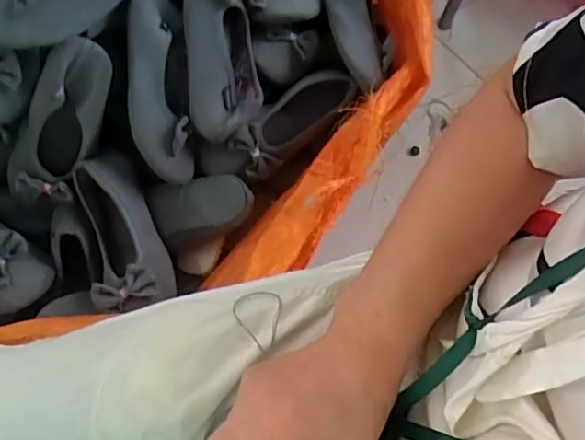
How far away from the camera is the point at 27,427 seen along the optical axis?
1.175 feet

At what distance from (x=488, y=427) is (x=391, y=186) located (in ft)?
2.366

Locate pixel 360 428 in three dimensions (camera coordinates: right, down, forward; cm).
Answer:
(3.5, 10.9, 29.7)

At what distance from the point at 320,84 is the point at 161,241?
0.958 ft

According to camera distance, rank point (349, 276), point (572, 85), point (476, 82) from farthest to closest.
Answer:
point (476, 82) → point (349, 276) → point (572, 85)

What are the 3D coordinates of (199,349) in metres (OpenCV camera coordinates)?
(-0.064, 0.088, 0.385)

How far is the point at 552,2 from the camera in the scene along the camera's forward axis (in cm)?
126.5

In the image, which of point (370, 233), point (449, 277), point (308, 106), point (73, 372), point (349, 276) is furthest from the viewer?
point (370, 233)

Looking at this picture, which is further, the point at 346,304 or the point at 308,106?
the point at 308,106

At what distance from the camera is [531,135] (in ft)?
1.093

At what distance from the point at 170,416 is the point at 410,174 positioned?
0.727 metres

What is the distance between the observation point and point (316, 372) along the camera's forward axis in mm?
304

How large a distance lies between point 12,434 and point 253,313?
0.172m

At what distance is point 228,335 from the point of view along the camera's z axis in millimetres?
392

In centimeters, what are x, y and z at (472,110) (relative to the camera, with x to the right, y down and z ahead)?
(12.0, -7.4, 37.1)

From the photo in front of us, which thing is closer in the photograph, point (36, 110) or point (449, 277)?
point (449, 277)

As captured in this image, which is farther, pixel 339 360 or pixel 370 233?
pixel 370 233

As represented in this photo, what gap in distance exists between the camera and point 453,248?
0.334 metres

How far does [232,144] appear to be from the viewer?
0.699 metres

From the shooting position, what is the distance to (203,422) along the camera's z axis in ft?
1.224

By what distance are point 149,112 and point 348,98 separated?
27.0 cm

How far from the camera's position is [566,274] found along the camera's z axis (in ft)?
0.744

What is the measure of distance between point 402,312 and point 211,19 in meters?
0.510
